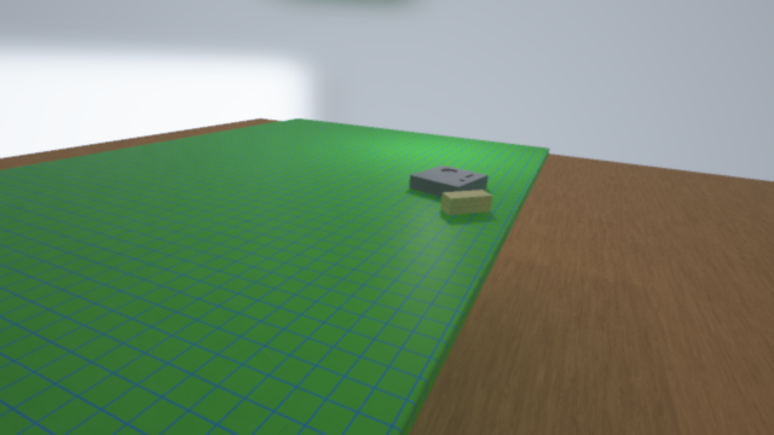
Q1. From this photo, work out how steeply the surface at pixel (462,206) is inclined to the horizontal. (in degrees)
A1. 90°

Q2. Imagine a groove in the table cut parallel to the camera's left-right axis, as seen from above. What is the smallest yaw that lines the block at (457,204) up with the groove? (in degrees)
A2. 20°

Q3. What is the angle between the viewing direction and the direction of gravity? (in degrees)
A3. 69°

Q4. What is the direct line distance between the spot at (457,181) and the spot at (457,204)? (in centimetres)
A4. 13.0 cm

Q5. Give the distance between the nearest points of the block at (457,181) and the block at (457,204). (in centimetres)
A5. 3.7 cm

